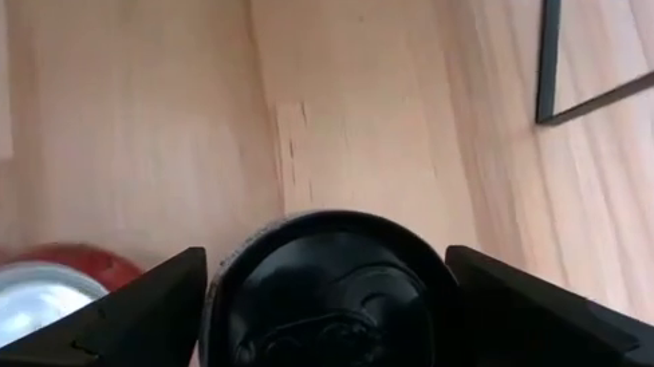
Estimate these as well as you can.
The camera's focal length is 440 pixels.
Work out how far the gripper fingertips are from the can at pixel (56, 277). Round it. 3 in
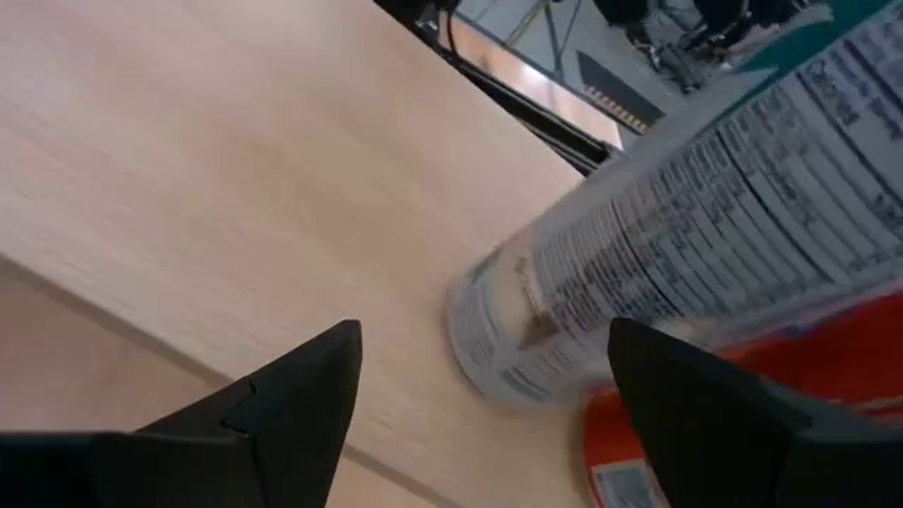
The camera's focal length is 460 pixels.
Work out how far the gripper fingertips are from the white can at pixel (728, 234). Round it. 2 in
